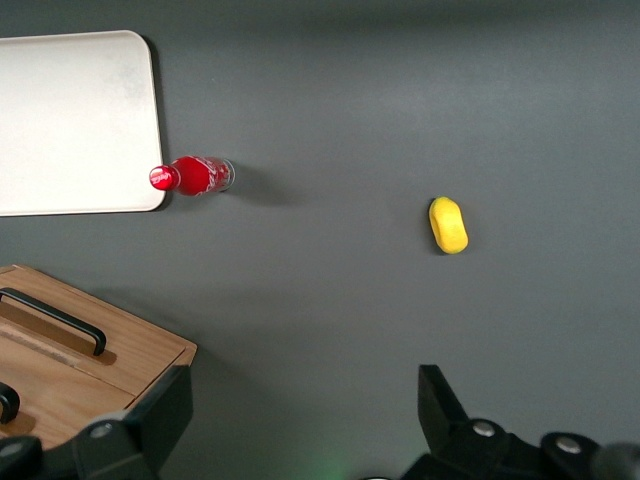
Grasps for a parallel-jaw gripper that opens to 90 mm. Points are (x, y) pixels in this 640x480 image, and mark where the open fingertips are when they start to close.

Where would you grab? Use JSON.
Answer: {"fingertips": [[163, 196], [178, 156]]}

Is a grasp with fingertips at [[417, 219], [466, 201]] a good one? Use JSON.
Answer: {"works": true}

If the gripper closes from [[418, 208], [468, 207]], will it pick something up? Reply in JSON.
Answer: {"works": true}

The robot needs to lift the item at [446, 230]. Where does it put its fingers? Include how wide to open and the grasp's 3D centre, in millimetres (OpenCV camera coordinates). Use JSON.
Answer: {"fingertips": [[425, 230], [465, 219]], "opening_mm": 60, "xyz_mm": [180, -24, 575]}

